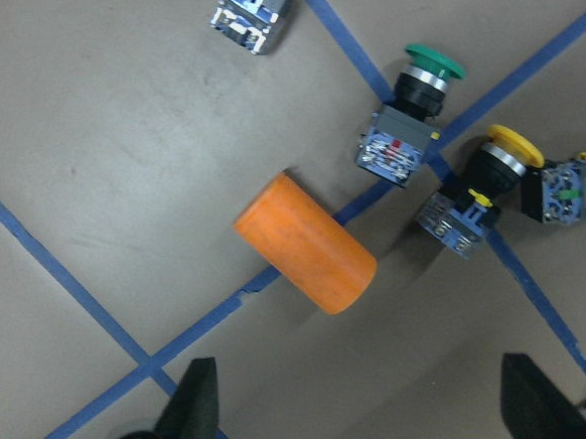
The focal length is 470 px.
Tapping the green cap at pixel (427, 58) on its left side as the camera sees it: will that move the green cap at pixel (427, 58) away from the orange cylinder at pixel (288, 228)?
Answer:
yes
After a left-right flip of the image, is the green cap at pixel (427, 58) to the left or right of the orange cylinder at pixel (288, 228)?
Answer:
left
